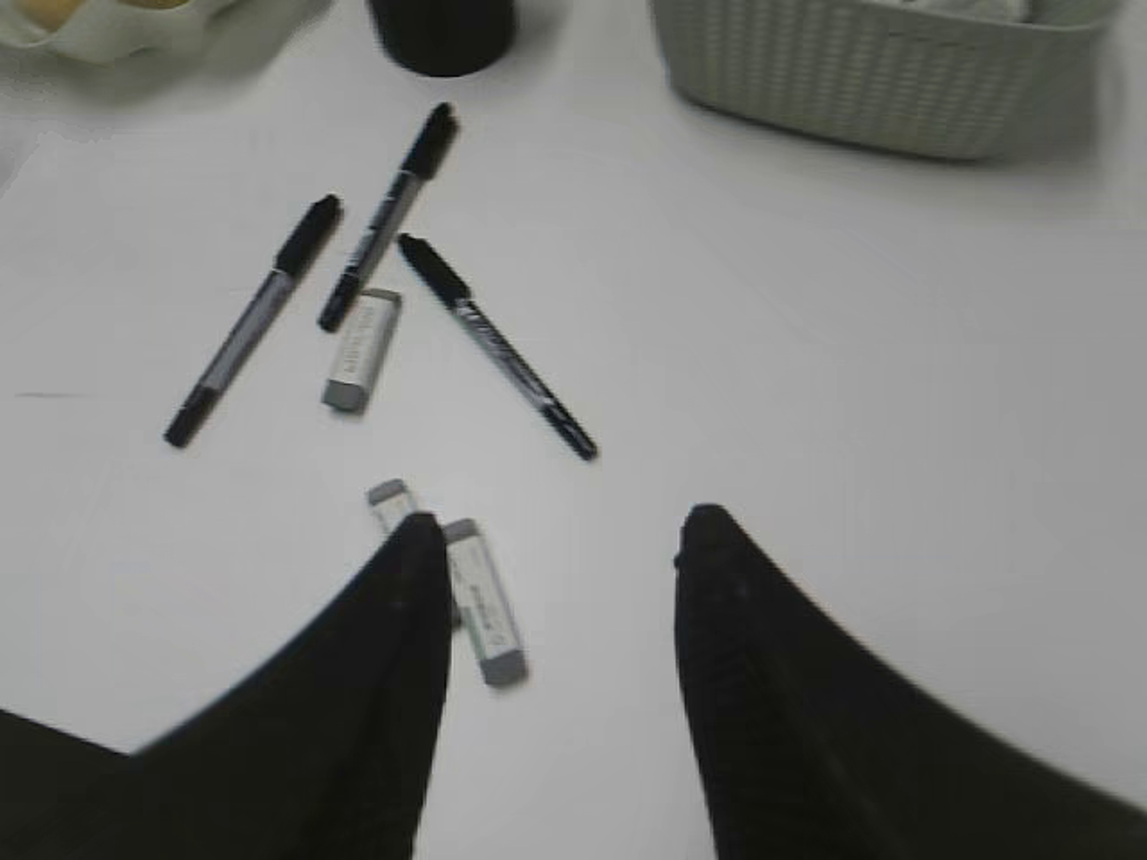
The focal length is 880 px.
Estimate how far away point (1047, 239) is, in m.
0.401
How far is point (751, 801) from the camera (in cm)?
8.6
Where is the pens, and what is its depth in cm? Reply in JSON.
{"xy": [486, 339], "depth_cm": 37.8}
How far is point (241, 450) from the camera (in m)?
0.365
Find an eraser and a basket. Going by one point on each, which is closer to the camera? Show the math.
Eraser: at (482, 602), depth ≈ 32.2 cm
Basket: at (861, 74), depth ≈ 38.3 cm
Compare the depths: 32.2 < 38.3
Closer: eraser
